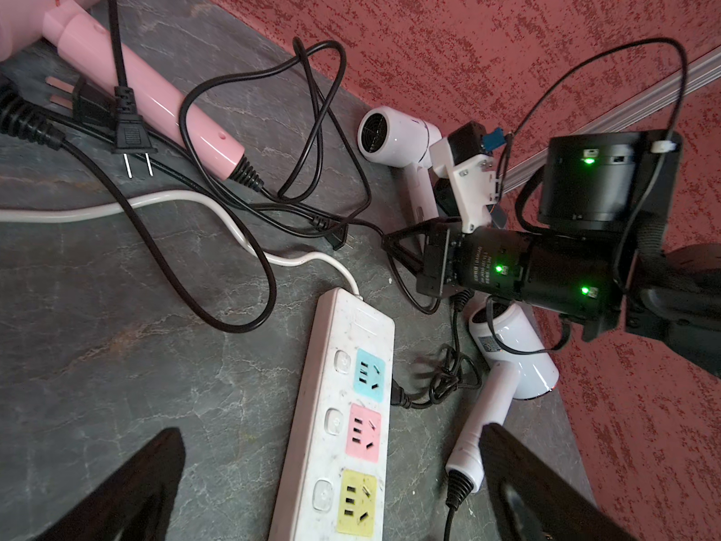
Ranking the spot at pixel (193, 161) and the spot at pixel (650, 481) by distance from the camera, which comes out farther? The spot at pixel (650, 481).
What's the distance to the spot at pixel (418, 298) from the camera position? ~40.5 cm.
How far does the spot at pixel (688, 197) lie from the point of view of this shot? ~59.4 cm.
please estimate depth for the spot at pixel (206, 156) ~22.8 cm.
